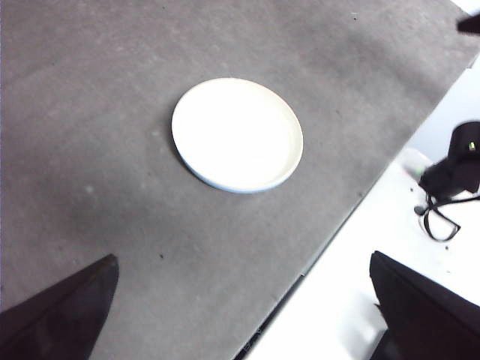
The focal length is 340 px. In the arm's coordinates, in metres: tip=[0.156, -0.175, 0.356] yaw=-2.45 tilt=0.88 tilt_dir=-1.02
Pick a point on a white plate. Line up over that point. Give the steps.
White plate: pixel (238, 139)
Where the gripper would land: (204, 338)
Error right in the image: about 0.039 m
Error up in the image: about 0.286 m
Image right, in the arm's axes = (cos(yaw), sin(yaw)) = (cos(-2.45), sin(-2.45)) = (-0.770, -0.638)
Image up, in the arm's axes = (-sin(yaw), cos(yaw)) = (0.638, -0.770)
Move = error right * image right + error up * image up = 0.039 * (-0.770, -0.638) + 0.286 * (0.638, -0.770) = (0.152, -0.245) m
Target = tip + move = (0.156, -0.175) + (0.152, -0.245) = (0.308, -0.420) m
Length of the move = sqrt(0.152^2 + (-0.245)^2) = 0.288 m
Already lined up (within 0.02 m)? 0.288 >= 0.02, so no
